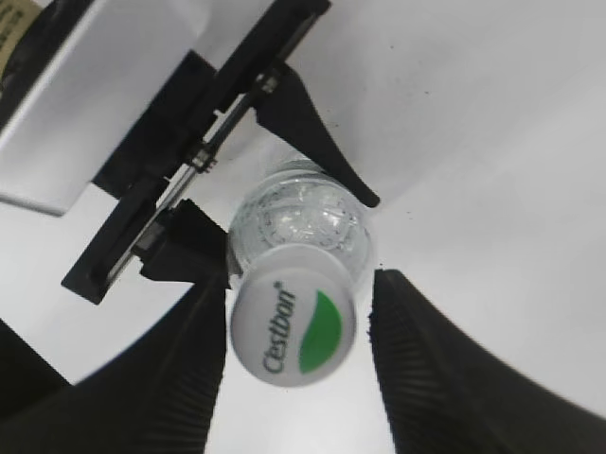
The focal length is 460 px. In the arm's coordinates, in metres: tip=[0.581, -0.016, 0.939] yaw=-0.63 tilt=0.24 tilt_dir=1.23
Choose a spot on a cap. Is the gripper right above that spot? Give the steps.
Cap: pixel (293, 327)
Where the gripper would land: (300, 307)
Offset right in the image ≈ -0.001 m
Offset up in the image ≈ 0.002 m
Image right, in the arm's axes = (cos(yaw), sin(yaw)) = (cos(-0.63), sin(-0.63)) = (0.808, -0.589)
Image up, in the arm's axes = (-sin(yaw), cos(yaw)) = (0.589, 0.808)
Move = offset right * image right + offset up * image up = -0.001 * (0.808, -0.589) + 0.002 * (0.589, 0.808) = (0.000, 0.002) m
Goal = tip + move = (0.581, -0.016) + (0.000, 0.002) = (0.581, -0.014) m
Length of the move = sqrt(0.000^2 + 0.002^2) = 0.002 m
Lined up (within 0.02 m)? 0.002 < 0.02, so yes
